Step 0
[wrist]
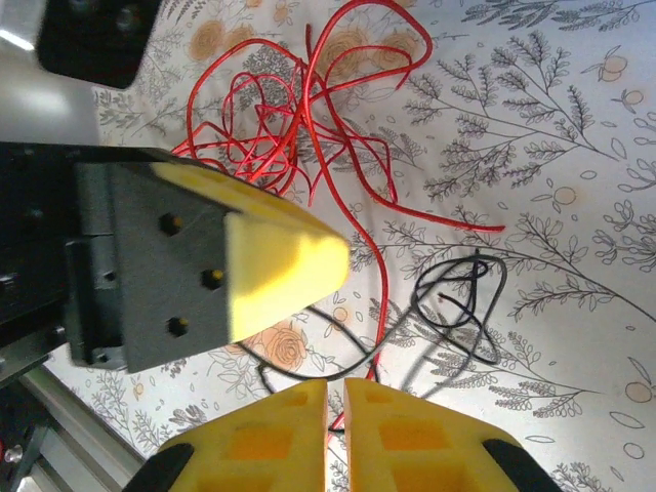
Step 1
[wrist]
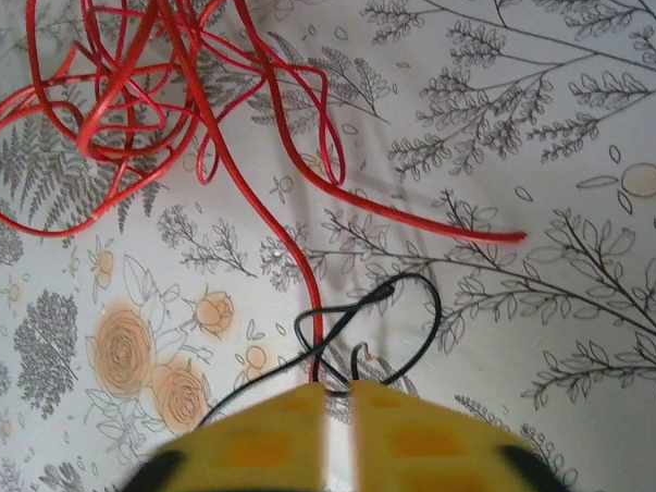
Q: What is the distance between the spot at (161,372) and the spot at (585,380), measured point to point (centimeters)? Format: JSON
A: {"result_cm": 15.4}
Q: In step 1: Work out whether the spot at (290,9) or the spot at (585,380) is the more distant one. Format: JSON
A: {"result": "spot at (290,9)"}
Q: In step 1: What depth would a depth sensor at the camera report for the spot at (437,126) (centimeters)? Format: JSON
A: {"result_cm": 13.2}
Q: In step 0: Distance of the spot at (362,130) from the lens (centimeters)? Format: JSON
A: {"result_cm": 25.3}
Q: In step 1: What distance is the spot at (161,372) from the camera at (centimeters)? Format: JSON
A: {"result_cm": 17.8}
